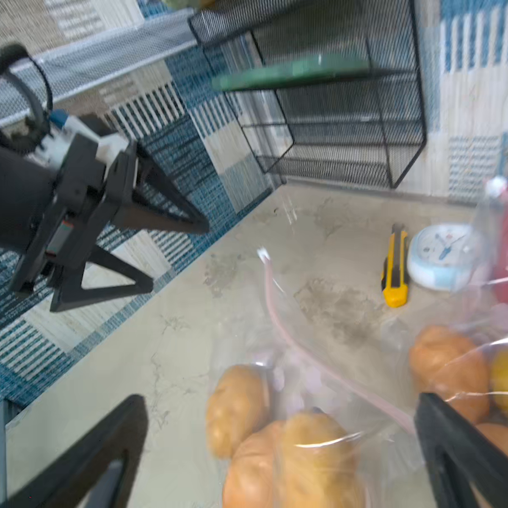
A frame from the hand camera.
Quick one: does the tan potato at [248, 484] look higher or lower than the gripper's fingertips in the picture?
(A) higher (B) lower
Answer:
(B) lower
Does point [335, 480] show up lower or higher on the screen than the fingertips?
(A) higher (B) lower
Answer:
(B) lower
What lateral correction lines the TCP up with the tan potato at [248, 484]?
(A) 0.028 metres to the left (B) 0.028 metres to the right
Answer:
(A) 0.028 metres to the left
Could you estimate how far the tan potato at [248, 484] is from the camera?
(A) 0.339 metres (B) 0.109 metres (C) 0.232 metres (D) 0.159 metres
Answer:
(C) 0.232 metres
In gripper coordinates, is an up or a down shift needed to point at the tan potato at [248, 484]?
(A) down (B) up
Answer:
(A) down
